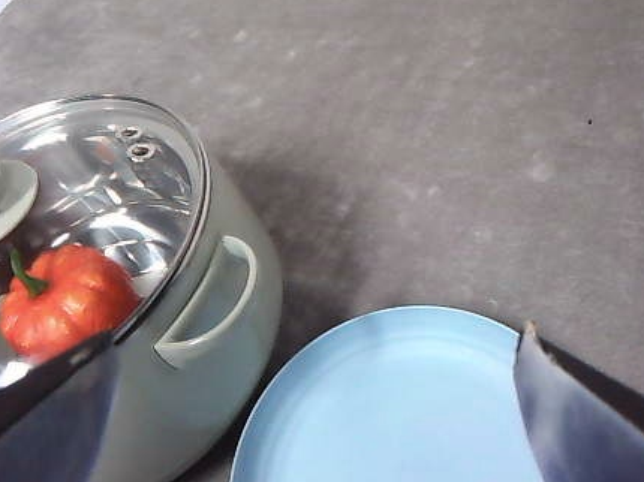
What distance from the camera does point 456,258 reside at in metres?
0.46

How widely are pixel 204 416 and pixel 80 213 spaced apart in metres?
0.19

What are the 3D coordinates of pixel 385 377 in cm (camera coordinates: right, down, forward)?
(3.9, 8.4, 42.0)

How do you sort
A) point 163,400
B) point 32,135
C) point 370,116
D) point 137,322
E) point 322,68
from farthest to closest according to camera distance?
1. point 322,68
2. point 370,116
3. point 32,135
4. point 163,400
5. point 137,322

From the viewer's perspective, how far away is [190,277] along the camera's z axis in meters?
0.35

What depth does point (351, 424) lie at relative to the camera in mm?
409

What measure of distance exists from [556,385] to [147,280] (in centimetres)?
43.4

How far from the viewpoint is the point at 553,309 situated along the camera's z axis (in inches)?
16.36

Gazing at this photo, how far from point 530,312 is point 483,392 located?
0.204 feet

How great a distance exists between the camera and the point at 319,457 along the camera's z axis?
40.4 cm

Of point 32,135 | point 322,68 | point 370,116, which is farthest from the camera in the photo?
point 322,68

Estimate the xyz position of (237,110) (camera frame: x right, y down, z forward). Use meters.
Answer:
(-0.080, -0.124, 0.632)

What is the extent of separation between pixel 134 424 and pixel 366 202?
24.0 cm

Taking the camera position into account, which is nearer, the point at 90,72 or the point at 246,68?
the point at 246,68

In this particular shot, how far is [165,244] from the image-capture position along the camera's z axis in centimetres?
50.1

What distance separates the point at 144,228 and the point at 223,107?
189mm

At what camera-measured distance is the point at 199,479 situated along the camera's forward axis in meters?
0.42

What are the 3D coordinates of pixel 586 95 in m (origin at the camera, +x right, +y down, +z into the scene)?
(0.199, -0.110, 0.508)

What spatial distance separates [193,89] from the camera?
2.207 ft

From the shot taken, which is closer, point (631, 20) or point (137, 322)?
point (137, 322)

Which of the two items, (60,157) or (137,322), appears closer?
(137,322)

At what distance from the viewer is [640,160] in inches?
18.05

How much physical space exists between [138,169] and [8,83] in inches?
17.61
